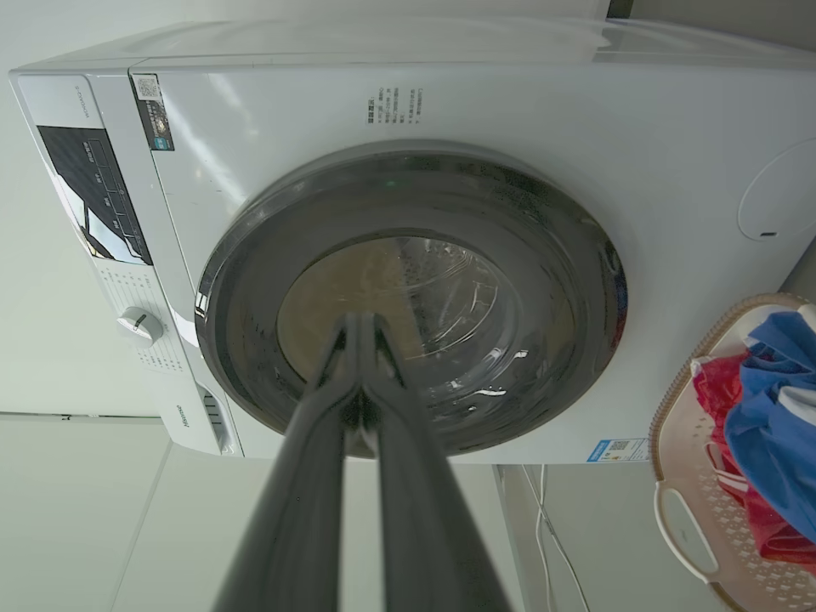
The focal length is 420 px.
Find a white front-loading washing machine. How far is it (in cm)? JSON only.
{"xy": [533, 184], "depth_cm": 35.4}
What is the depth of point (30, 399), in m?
1.751
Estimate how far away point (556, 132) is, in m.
0.371
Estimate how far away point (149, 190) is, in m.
0.423
